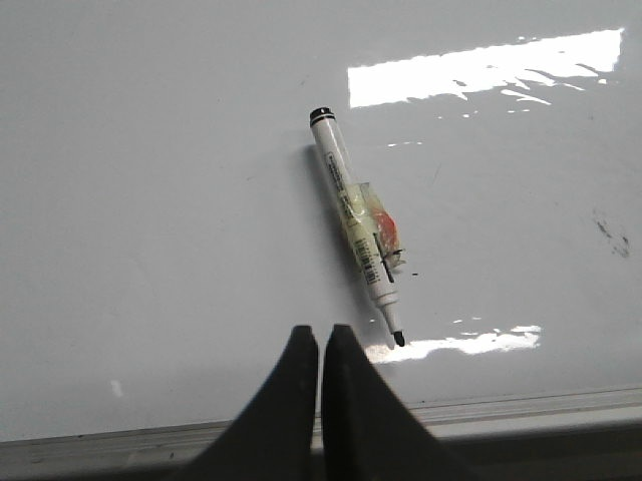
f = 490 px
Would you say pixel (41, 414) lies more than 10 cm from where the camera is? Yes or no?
yes

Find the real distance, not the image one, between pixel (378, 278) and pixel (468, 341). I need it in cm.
6.4

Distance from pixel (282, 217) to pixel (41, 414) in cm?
16.1

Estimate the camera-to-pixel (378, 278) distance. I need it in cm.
25.1

